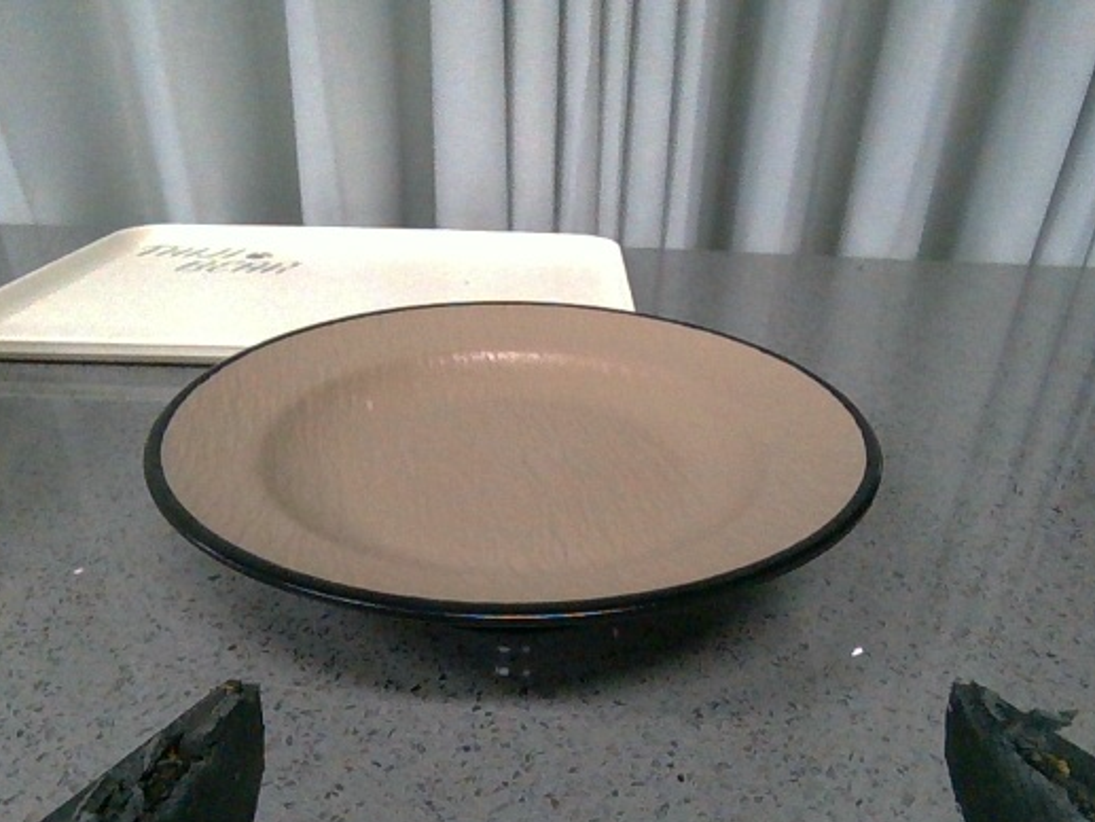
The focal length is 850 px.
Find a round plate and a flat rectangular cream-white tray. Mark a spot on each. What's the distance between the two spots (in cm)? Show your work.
Round plate: at (517, 445), depth ≈ 31.1 cm
Flat rectangular cream-white tray: at (263, 287), depth ≈ 56.3 cm
Gap in the image plane ≈ 21.3 cm
Depth gap = 56.3 - 31.1 = 25.2 cm
Total distance = sqrt(gap in the image plane^2 + depth gap^2) = sqrt(21.3^2 + 25.2^2) = 33.0 cm
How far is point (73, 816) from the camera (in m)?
0.07
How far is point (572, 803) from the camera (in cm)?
19.7
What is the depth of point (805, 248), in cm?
68.6
